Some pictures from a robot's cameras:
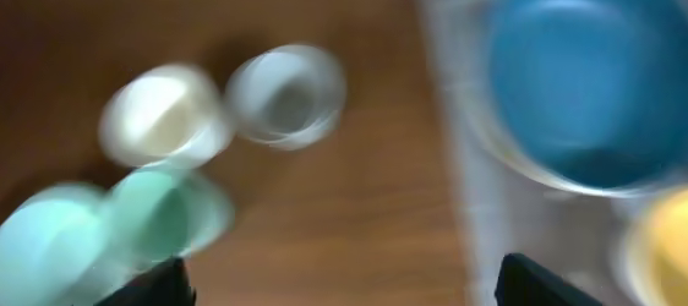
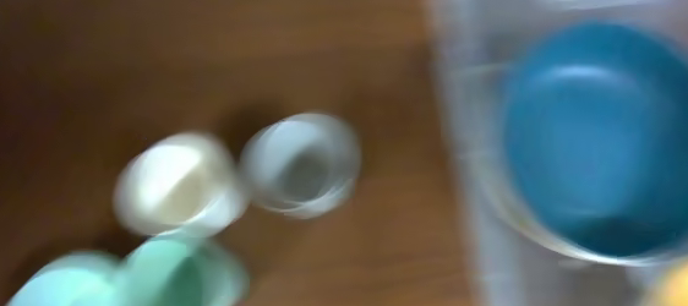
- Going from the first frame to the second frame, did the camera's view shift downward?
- no
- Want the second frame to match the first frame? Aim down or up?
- down
